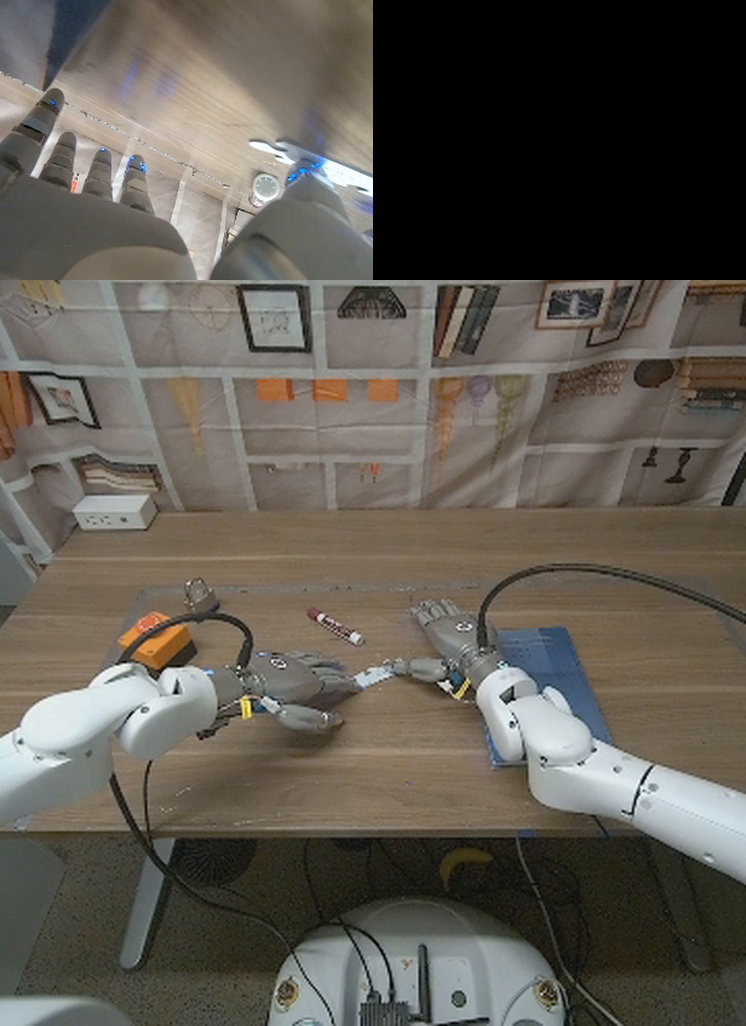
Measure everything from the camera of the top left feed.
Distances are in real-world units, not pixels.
- Judging from the image, how far is the spot at pixel (269,80) from the spot at pixel (310,154)?
- Roughly 2.6 in.
- Judging from the image, how far is the spot at pixel (262,140) from the spot at pixel (248,104)?
- Roughly 1.6 in.
- Judging from the image, how far is the spot at pixel (299,138) from the spot at pixel (257,52)?
- Roughly 2.5 in.
- Compute the depth of the spot at pixel (299,138) in camera coordinates.
- Roughly 5.2 in.
- What's the camera-distance offset of the spot at pixel (262,140) beyond the spot at pixel (257,52)?
- Roughly 2.8 in.
- Determine whether the spot at pixel (310,154) or the spot at pixel (248,104) is closer to the camera.
- The spot at pixel (248,104).
